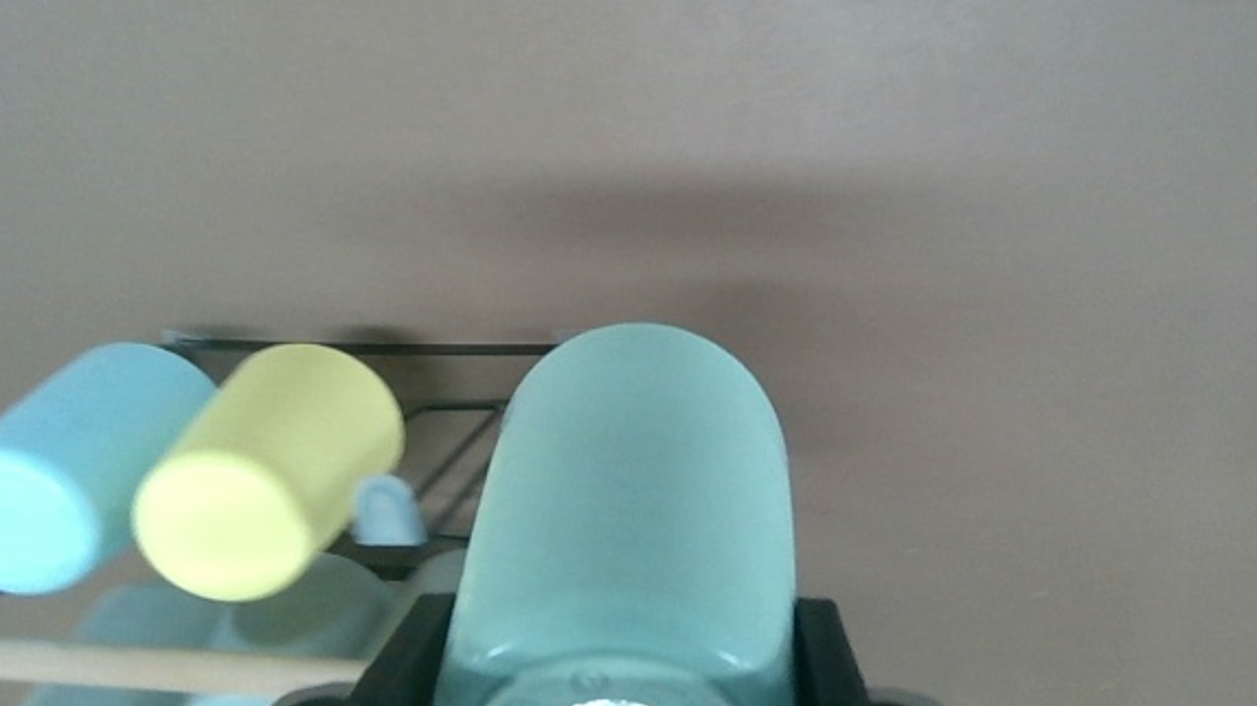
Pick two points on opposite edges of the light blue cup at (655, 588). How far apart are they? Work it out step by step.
Physical span ≈ 5.5 cm
Edges: (461, 588), (795, 588)
Span in the image = 795 - 461 = 334 px
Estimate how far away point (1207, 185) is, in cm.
36.9
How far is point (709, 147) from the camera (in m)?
0.385
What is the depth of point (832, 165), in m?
0.382
